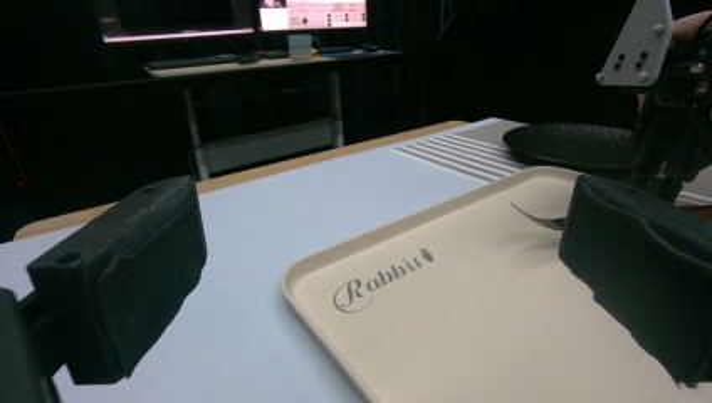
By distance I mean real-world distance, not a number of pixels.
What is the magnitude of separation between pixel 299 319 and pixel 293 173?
0.293 m

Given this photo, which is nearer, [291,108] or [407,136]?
[407,136]

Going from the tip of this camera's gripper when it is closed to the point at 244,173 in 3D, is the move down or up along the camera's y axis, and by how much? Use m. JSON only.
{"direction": "up", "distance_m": 0.045}

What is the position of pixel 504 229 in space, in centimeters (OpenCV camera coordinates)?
(14.3, 2.6, 35.1)

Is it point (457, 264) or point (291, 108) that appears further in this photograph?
point (291, 108)

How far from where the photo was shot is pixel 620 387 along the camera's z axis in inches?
7.69

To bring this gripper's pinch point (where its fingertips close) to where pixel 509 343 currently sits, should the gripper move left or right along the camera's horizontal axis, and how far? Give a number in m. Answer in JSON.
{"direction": "right", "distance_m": 0.086}

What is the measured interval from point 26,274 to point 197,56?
1.419m

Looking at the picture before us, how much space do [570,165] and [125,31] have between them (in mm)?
1593

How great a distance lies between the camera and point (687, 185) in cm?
42.5

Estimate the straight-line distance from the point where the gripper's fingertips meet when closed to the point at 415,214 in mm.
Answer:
253

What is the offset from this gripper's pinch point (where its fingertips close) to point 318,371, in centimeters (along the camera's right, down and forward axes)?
(-3.3, 10.0, 10.6)

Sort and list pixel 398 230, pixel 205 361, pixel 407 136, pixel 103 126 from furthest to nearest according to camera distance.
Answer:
pixel 103 126 > pixel 407 136 > pixel 398 230 > pixel 205 361

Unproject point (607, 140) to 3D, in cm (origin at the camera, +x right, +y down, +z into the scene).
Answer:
(38.7, -9.5, 55.8)

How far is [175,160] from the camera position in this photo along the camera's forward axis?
5.453 ft

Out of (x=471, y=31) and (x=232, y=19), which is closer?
(x=471, y=31)

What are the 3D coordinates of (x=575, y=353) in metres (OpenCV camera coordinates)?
(0.131, 0.091, 0.217)

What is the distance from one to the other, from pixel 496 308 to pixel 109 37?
1.655 metres

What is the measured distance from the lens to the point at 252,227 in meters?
0.381

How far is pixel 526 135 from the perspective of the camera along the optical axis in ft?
1.902

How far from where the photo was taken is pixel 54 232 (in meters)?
0.397

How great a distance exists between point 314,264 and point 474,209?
188 millimetres

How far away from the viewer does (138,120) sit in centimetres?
153.7

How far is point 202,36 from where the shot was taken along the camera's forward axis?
1499 mm

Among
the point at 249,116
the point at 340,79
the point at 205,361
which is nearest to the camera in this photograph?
the point at 205,361

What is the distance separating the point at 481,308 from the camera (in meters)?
0.256

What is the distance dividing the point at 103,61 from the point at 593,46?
152.5 centimetres
